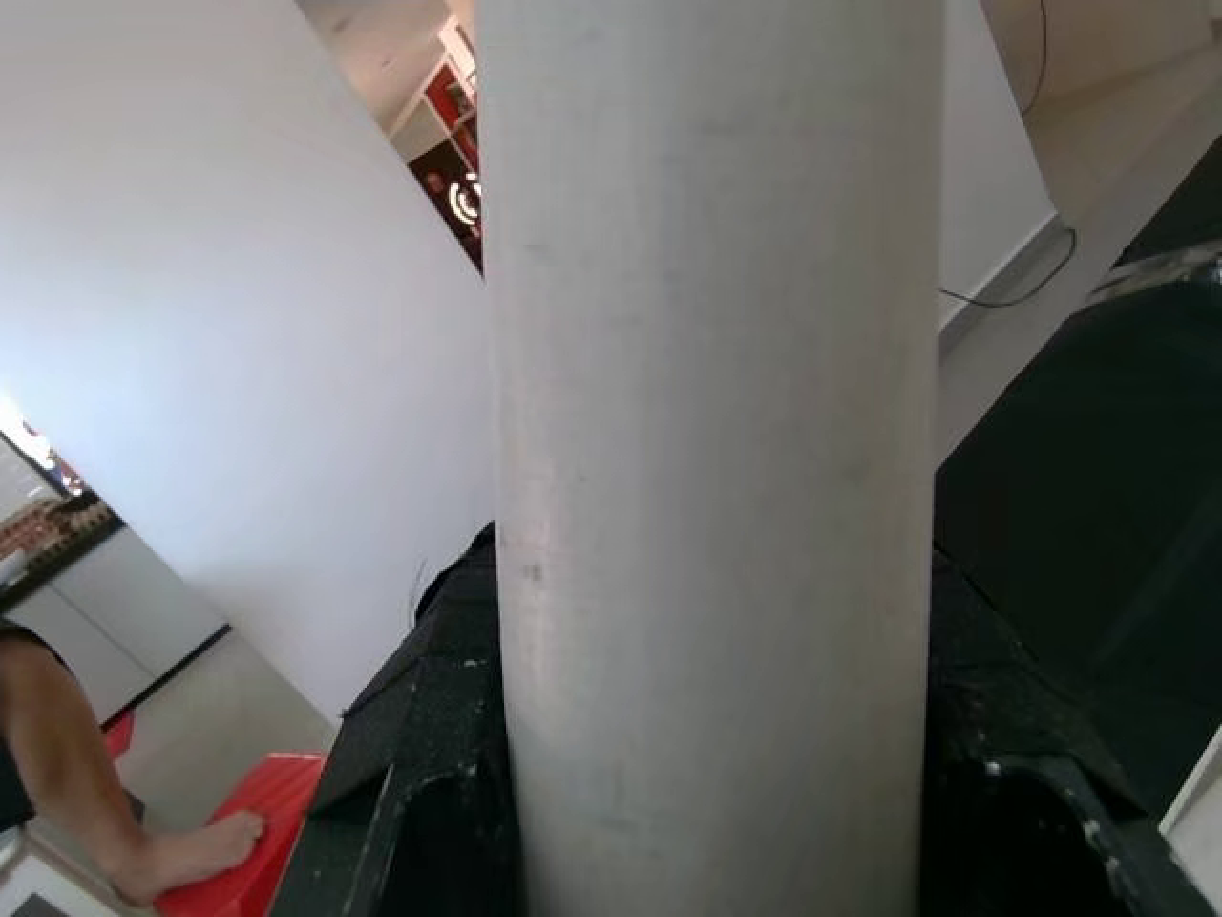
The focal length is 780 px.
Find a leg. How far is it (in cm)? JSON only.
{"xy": [716, 476], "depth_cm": 5.3}
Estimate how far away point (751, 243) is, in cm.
5.3
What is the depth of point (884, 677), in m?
0.058
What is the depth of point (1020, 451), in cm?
45.7
